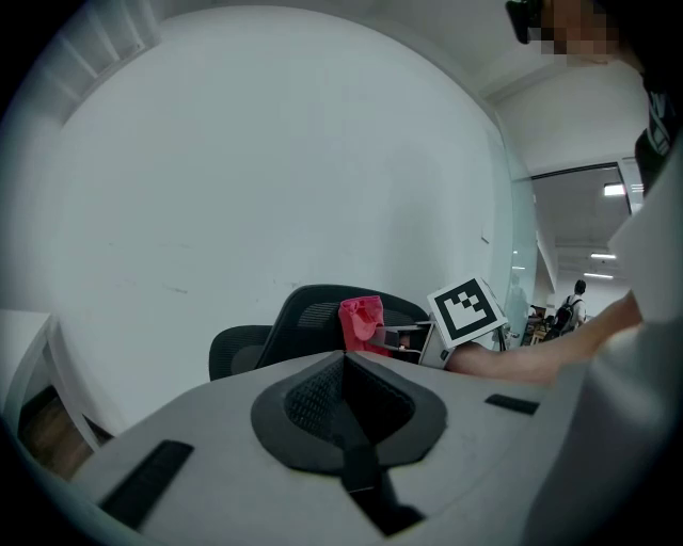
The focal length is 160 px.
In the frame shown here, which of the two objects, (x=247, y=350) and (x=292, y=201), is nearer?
(x=247, y=350)

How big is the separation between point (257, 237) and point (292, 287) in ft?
0.456

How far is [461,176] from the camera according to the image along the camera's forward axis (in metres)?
0.549

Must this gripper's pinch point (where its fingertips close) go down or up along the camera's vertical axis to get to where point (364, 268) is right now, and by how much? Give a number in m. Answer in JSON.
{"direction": "up", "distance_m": 0.064}

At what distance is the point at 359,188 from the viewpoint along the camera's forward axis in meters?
0.403

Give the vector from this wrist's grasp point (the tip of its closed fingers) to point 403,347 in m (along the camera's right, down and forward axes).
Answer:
(0.072, 0.045, 0.083)

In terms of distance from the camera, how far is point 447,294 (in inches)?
6.32

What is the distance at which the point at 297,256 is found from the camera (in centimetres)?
36.1

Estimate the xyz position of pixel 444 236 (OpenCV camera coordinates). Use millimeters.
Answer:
(363, -129, 512)

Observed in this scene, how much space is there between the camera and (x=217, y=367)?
222 millimetres

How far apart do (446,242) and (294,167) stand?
0.544 meters

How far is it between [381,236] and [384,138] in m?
0.337

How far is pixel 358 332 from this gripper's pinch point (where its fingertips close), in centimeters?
14.3

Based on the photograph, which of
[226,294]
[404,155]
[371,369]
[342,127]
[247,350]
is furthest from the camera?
[404,155]

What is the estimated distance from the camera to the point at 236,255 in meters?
0.317

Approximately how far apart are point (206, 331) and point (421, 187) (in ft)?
2.411

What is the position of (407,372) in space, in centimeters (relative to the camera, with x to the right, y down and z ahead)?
(3.5, 5.4, 7.5)

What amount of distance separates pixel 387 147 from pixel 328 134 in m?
0.194

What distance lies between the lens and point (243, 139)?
299 mm

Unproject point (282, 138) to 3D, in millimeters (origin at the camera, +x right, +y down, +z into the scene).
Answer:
(-156, -347, 330)

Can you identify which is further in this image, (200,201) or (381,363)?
(200,201)

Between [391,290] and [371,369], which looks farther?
[391,290]

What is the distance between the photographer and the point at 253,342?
27.0 cm

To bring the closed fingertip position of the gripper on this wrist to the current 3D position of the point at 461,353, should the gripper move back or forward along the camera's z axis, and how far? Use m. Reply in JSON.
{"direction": "forward", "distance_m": 0.029}

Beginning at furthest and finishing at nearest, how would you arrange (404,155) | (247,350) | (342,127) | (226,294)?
(404,155), (342,127), (226,294), (247,350)

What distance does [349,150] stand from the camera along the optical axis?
0.389 meters

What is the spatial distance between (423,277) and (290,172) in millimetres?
485
